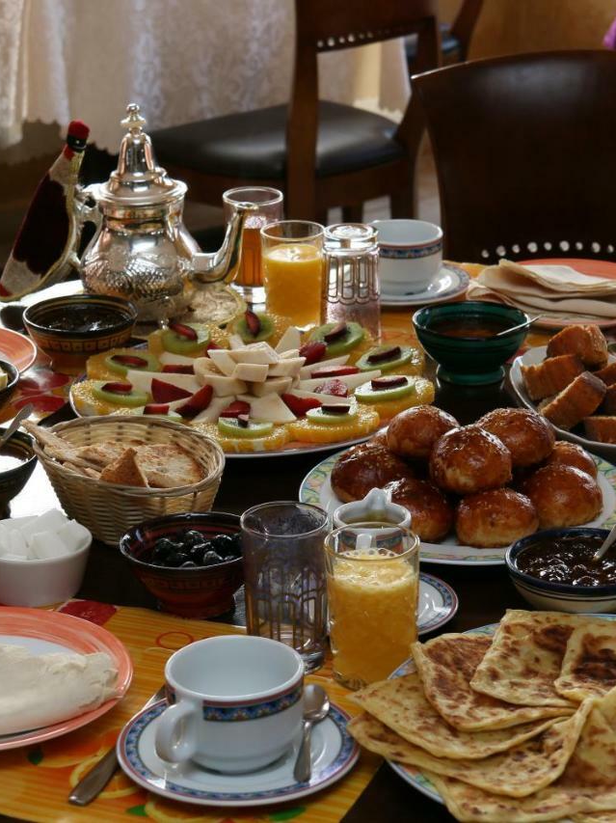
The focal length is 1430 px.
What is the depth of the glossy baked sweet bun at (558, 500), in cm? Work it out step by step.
Edges: (525, 493), (602, 493)
True span parallel to the image plane: about 7.6 cm
Span in the image = 602 - 525 = 77 px
Depth = focal length * true span / span in the image = 1430 * 7.6 / 77 = 141.1 cm
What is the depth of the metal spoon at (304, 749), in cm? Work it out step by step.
Edges: (319, 685), (304, 783)
True span parallel to the image plane: about 7.7 cm
Span in the image = sqrt((319 - 304)^2 + (783 - 685)^2) = 99 px
Depth = focal length * true span / span in the image = 1430 * 7.7 / 99 = 111.2 cm
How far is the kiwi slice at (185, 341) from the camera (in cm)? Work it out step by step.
Edges: (160, 335), (210, 342)
True span parallel to the image plane: about 6.7 cm
Span in the image = sqrt((210 - 160)^2 + (342 - 335)^2) = 50 px
Depth = focal length * true span / span in the image = 1430 * 6.7 / 50 = 191.6 cm
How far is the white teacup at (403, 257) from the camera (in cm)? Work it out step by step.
Edges: (407, 218), (407, 295)
True span parallel to the image plane: about 11.7 cm
Span in the image = 295 - 218 = 77 px
Depth = focal length * true span / span in the image = 1430 * 11.7 / 77 = 217.3 cm
